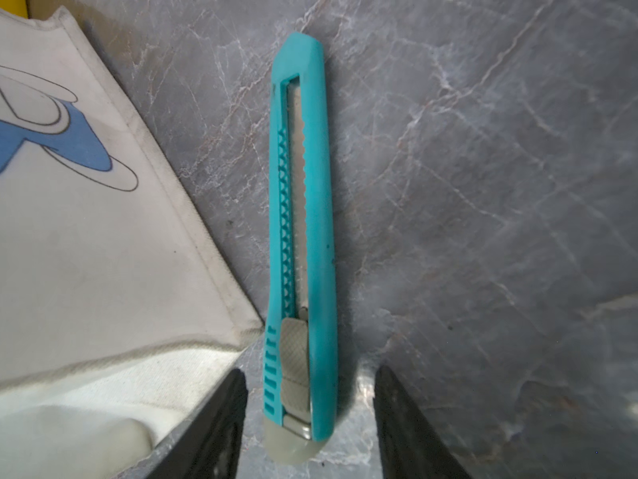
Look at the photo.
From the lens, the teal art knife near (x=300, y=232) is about 0.107 metres away.
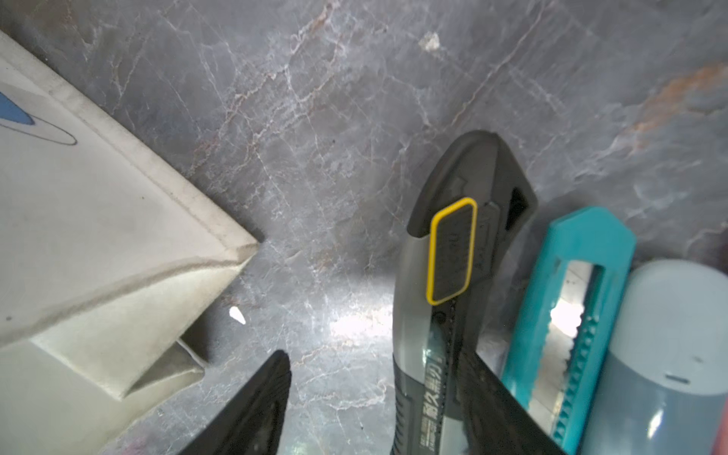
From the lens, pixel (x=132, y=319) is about 0.095 metres away.
